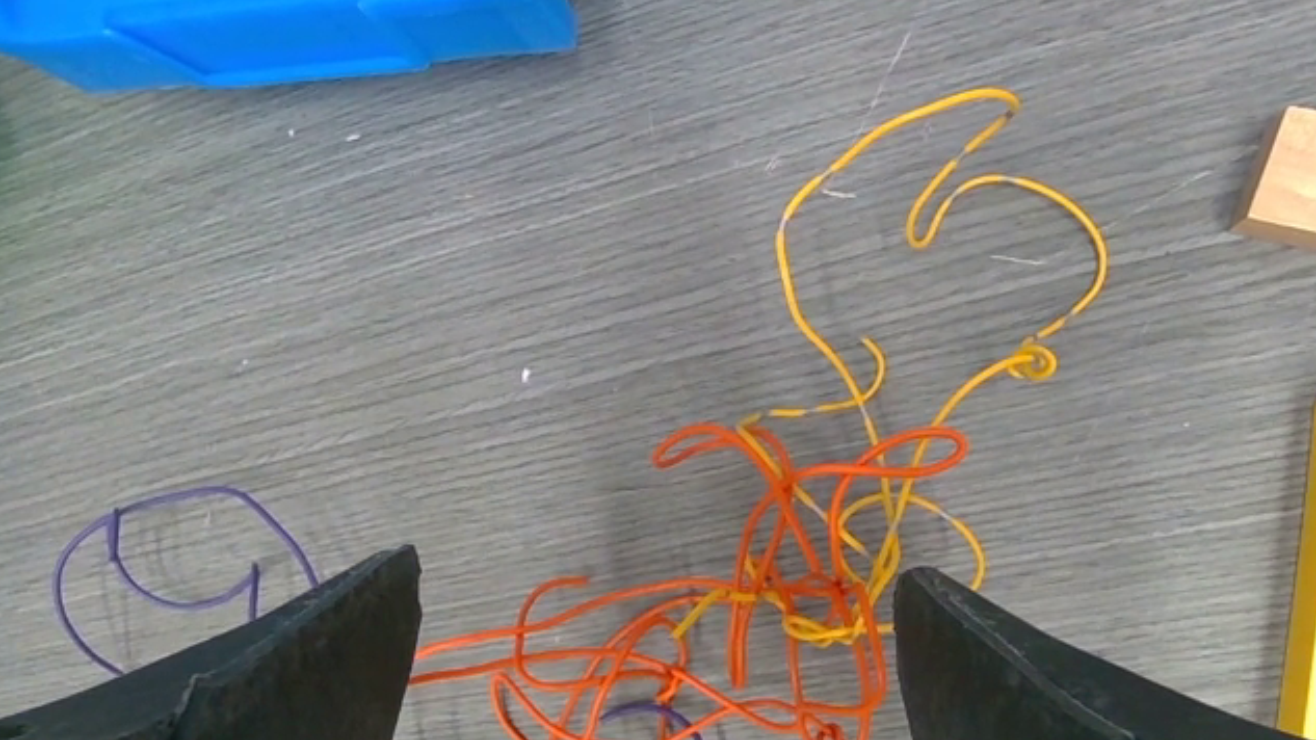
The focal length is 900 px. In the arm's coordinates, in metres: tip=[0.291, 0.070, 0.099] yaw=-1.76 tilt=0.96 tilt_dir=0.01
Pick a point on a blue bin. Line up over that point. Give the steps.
Blue bin: at (117, 30)
Going straight down, the gripper lands at: (751, 560)
Error right in the image ≈ -0.147 m
Error up in the image ≈ 0.131 m
Image right, in the arm's axes = (cos(yaw), sin(yaw)) = (cos(-1.76), sin(-1.76)) = (-0.188, -0.982)
Image up, in the arm's axes = (-sin(yaw), cos(yaw)) = (0.982, -0.188)
Move = error right × image right + error up × image up = -0.147 × (-0.188, -0.982) + 0.131 × (0.982, -0.188) = (0.156, 0.120) m
Goal = tip + move = (0.291, 0.070) + (0.156, 0.120) = (0.447, 0.190) m
Distance to move = √(0.156² + 0.120²) = 0.197 m
Lined up already (within 0.02 m)? 0.197 ≥ 0.02, so no
